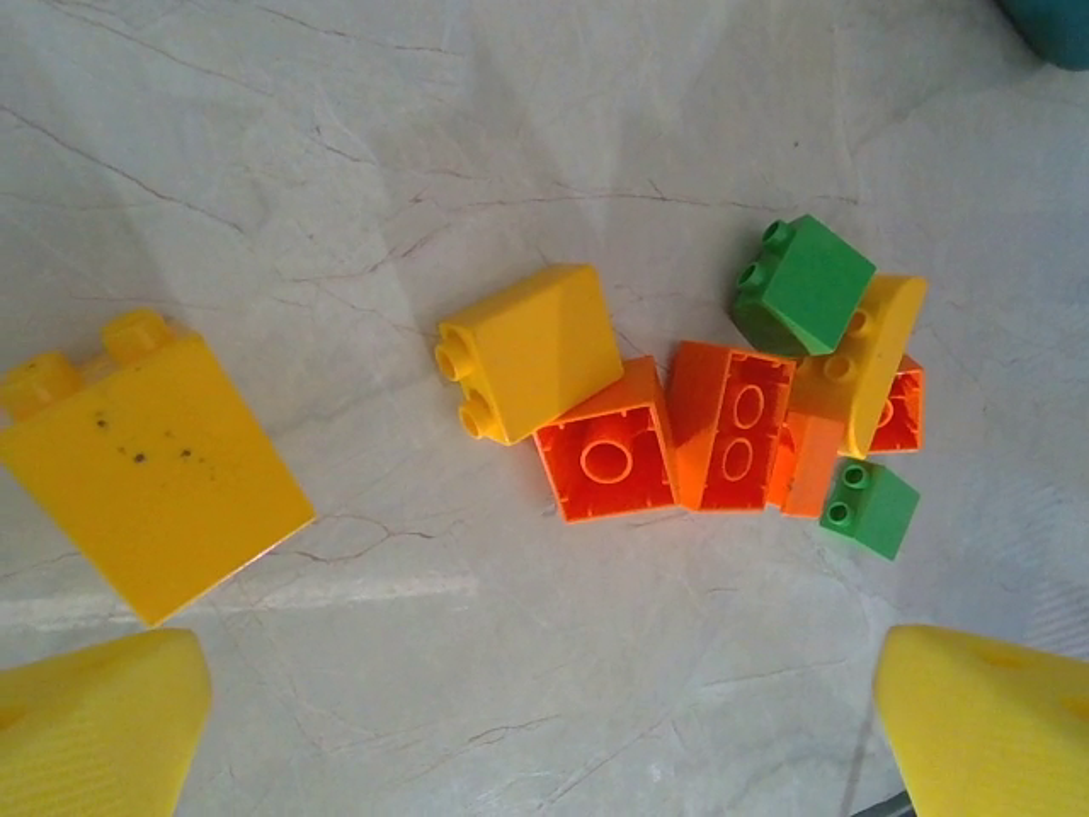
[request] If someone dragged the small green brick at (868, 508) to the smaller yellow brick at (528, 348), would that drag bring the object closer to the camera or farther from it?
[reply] closer
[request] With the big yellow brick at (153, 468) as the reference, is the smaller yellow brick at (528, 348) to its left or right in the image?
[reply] right
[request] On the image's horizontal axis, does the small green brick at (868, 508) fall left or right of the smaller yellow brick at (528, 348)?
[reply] right
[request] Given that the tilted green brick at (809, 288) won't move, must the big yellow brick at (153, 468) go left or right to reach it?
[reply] right
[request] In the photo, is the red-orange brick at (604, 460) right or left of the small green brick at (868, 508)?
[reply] left
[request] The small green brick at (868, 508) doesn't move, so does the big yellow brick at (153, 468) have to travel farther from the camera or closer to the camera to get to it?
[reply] farther
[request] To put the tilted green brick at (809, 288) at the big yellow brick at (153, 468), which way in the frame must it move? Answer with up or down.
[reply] down
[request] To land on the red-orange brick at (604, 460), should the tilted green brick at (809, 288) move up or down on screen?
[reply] down
